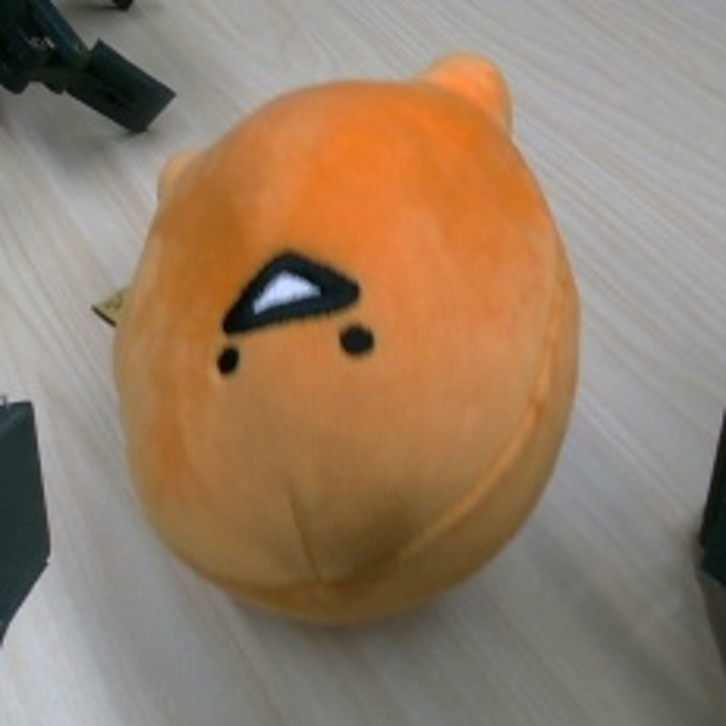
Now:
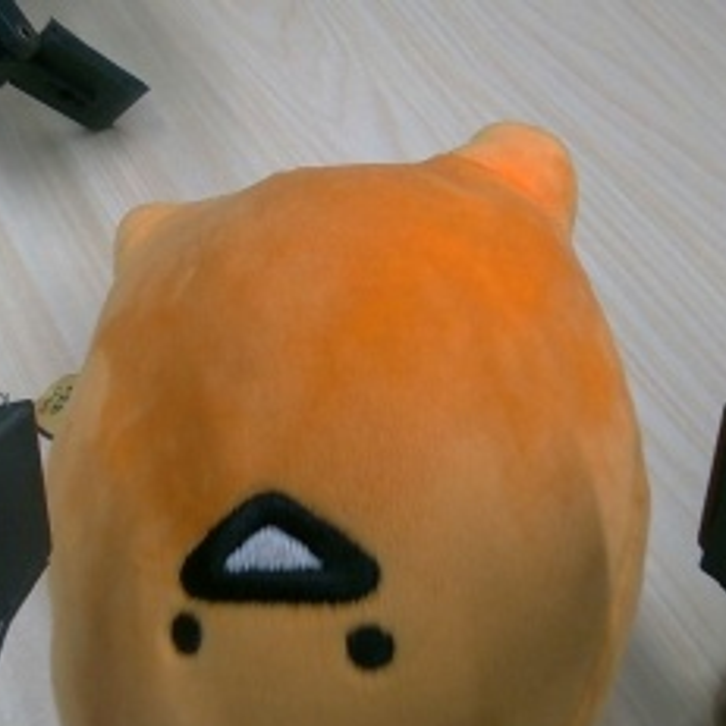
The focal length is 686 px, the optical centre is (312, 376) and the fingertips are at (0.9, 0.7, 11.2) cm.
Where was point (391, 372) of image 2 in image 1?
[360, 168]
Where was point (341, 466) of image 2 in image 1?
[328, 224]
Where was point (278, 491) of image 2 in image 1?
[287, 249]
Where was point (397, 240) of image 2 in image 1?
[363, 101]
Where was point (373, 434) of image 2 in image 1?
[349, 203]
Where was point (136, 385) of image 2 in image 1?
[183, 237]
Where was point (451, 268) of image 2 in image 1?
[402, 116]
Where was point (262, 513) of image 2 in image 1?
[277, 267]
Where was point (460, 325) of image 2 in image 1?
[408, 144]
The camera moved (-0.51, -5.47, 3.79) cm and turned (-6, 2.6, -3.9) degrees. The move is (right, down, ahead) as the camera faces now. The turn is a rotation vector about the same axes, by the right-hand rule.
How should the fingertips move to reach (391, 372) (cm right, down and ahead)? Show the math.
Same point in image 1: (360, 168)
Lens distortion: small
Without the rotation = (360, 168) rotated by (6, -2.6, 3.9) degrees = (347, 90)
Shift in y = 90 - 372 = -282 px
Pixels from centre = 90 - 376 = -286 px
Depth = (focal length * move down - pixels from centre * move ahead) / shift = (686 * (-5.47) - (-286) * 3.79) / (-282) = (-3752.42 - (-1083.94)) / (-282) = -2668.48 / (-282) = 9.5 cm
Right of the camera = (x - centre x) * depth / focal length = (391 - 312) * 9.5 / 686 = 1.1 cm
Down from the camera = (y - centre y) * depth / focal length = (372 - 376) * 9.5 / 686 = -0.1 cm
Offset = (right, down, depth) - fingertips = (1.1, -0.1, 9.5) - (0.9, 0.7, 11.2) = (0.2, -0.8, -1.7) cm
Would closing now pinch that exact spot? maybe
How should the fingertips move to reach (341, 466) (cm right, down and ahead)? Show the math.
Same point in image 1: (328, 224)
Lens distortion: small
Without the rotation = (328, 224) rotated by (6, -2.6, 3.9) degrees = (310, 147)
Shift in y = 147 - 466 = -319 px
Pixels from centre = 147 - 376 = -229 px
Depth = (focal length * move down - pixels from centre * move ahead) / shift = (686 * (-5.47) - (-229) * 3.79) / (-319) = (-3752.42 - (-867.91)) / (-319) = -2884.51 / (-319) = 9.0 cm
Right of the camera = (x - centre x) * depth / focal length = (341 - 312) * 9.0 / 686 = 0.4 cm
Down from the camera = (y - centre y) * depth / focal length = (466 - 376) * 9.0 / 686 = 1.2 cm
Offset = (right, down, depth) - fingertips = (0.4, 1.2, 9.0) - (0.9, 0.7, 11.2) = (-0.5, 0.5, -2.2) cm
Would closing now pinch that exact spot? yes
